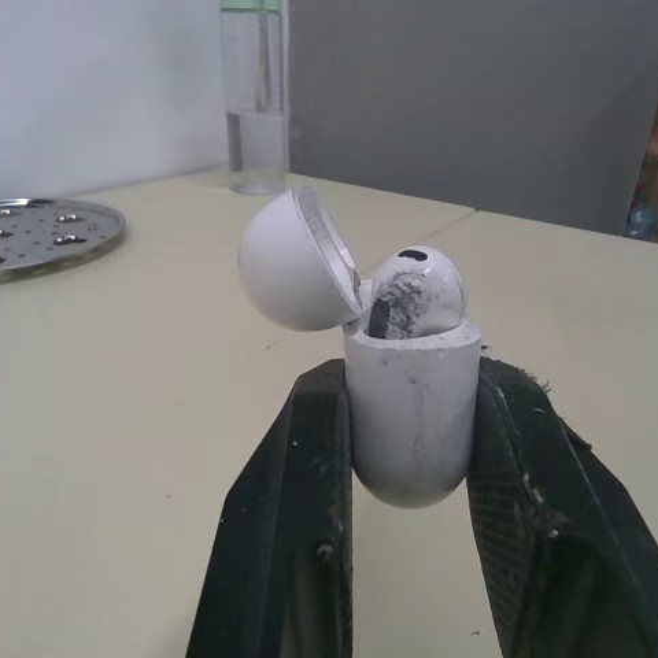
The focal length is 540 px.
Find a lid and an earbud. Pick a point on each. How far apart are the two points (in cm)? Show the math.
Lid: pixel (298, 273), depth ≈ 7.6 cm
Earbud: pixel (420, 300), depth ≈ 7.6 cm
Difference in the image plane ≈ 1.8 cm
Depth difference = 7.6 − 7.6 = 0.0 cm
Distance = √(difference in the image plane² + depth difference²) = √(1.8² + 0.0²) = 1.8 cm
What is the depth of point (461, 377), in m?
0.076
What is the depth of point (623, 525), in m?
0.061
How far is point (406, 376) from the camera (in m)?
0.074
